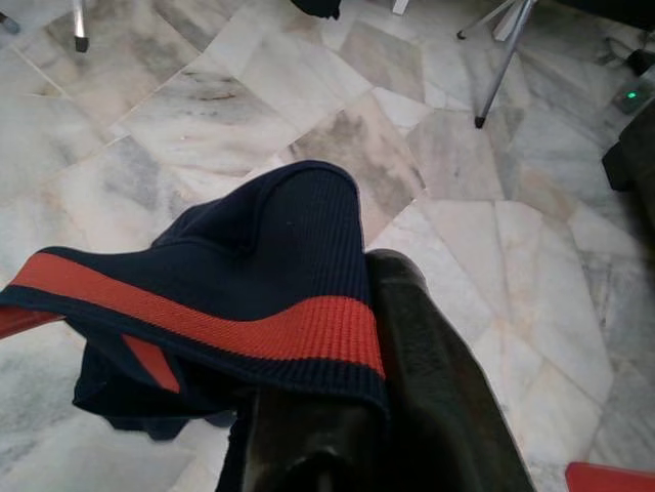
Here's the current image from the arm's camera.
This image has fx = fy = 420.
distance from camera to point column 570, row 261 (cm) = 111.6
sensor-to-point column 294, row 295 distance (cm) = 6.7
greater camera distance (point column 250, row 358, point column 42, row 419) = point column 42, row 419
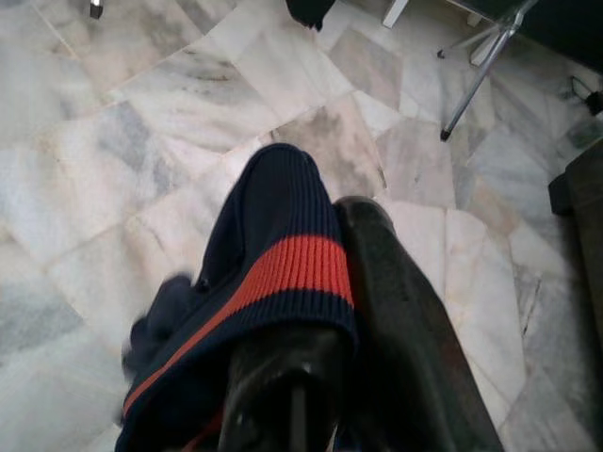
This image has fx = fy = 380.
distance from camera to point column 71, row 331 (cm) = 73.6
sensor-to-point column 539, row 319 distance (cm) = 112.6
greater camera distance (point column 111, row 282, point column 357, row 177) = point column 357, row 177
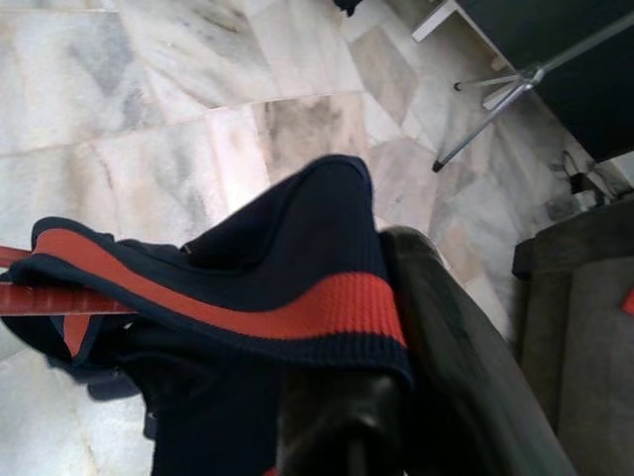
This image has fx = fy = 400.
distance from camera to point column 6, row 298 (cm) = 11.4
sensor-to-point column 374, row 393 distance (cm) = 6.7
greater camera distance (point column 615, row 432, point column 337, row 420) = point column 615, row 432
